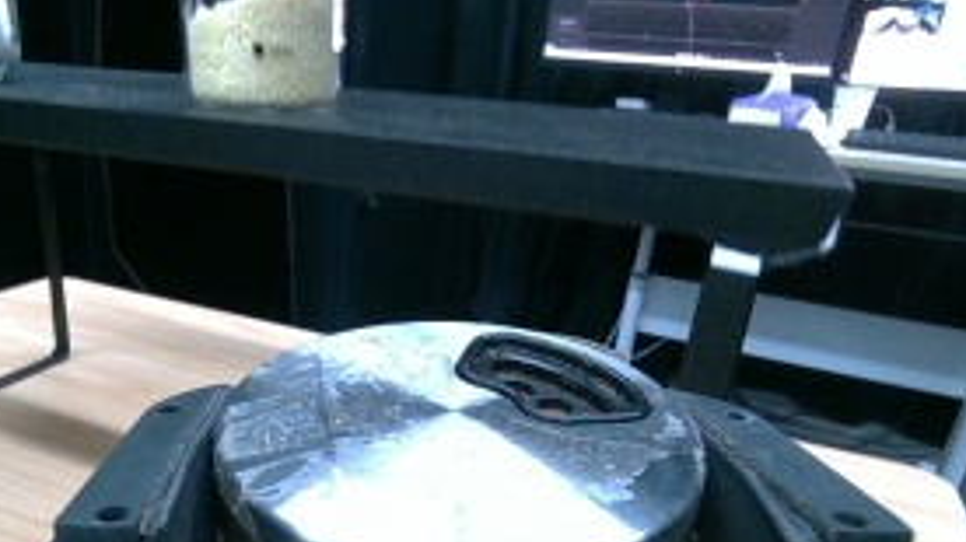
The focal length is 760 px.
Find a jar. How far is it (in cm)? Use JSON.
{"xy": [260, 12], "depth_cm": 24.8}
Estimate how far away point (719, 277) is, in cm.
19.4
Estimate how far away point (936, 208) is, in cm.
156.2
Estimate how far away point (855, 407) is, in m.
1.846
